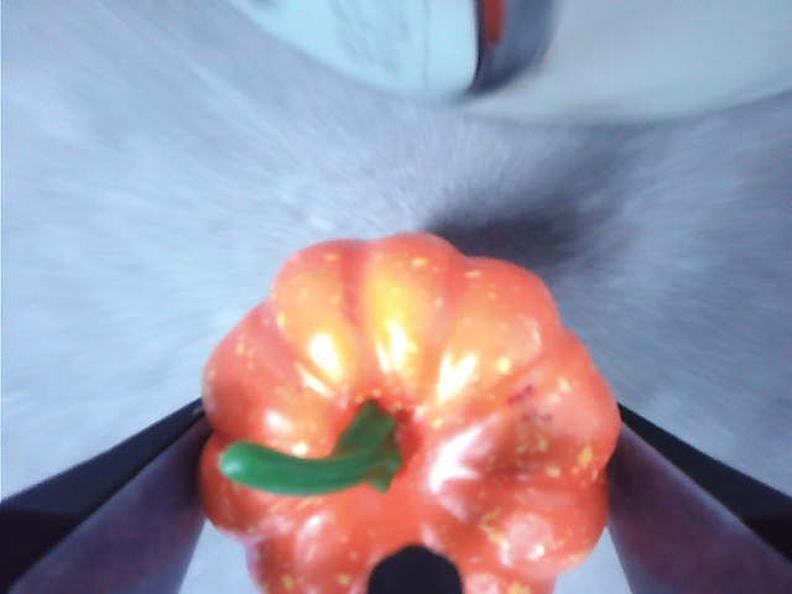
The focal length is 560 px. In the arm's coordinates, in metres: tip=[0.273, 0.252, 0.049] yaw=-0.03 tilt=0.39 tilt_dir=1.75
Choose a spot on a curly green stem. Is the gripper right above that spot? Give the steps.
Curly green stem: at (316, 462)
Where the gripper would land: (405, 402)
Error right in the image ≈ -0.008 m
Error up in the image ≈ 0.002 m
Image right, in the arm's axes = (cos(yaw), sin(yaw)) = (cos(-0.03), sin(-0.03)) = (1.000, -0.030)
Image up, in the arm's axes = (-sin(yaw), cos(yaw)) = (0.030, 1.000)
Move = error right × image right + error up × image up = -0.008 × (1.000, -0.030) + 0.002 × (0.030, 1.000) = (-0.008, 0.002) m
New position = tip + move = (0.273, 0.252) + (-0.008, 0.002) = (0.265, 0.254) m
Length of the move = √((-0.008)² + 0.002²) = 0.008 m
Lined up (within 0.02 m)? 0.008 < 0.02, so yes
